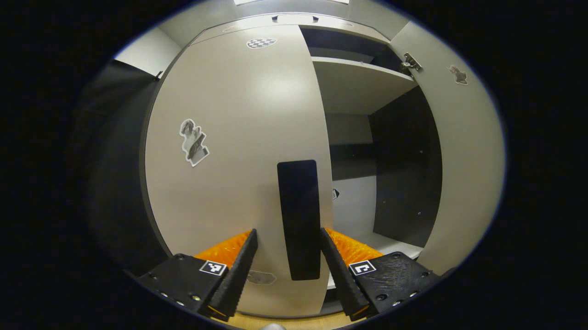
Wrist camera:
The camera sees the black handle at <298, 220> at a depth of 132 millimetres.
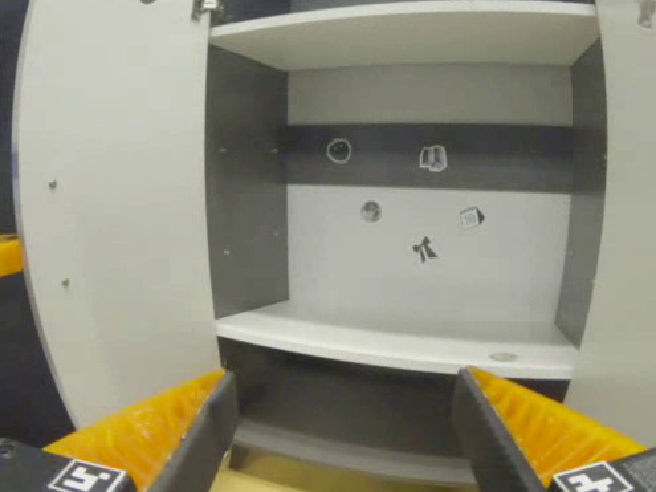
The camera sees the point at <483, 28> at a depth of 357 millimetres.
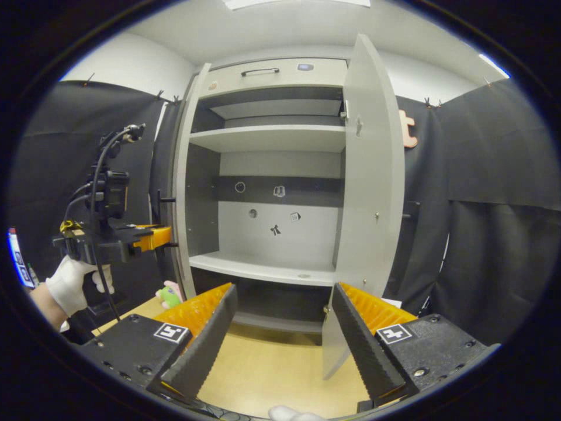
The camera sees the grey shoe cabinet at <270, 73> at a depth of 353 millimetres.
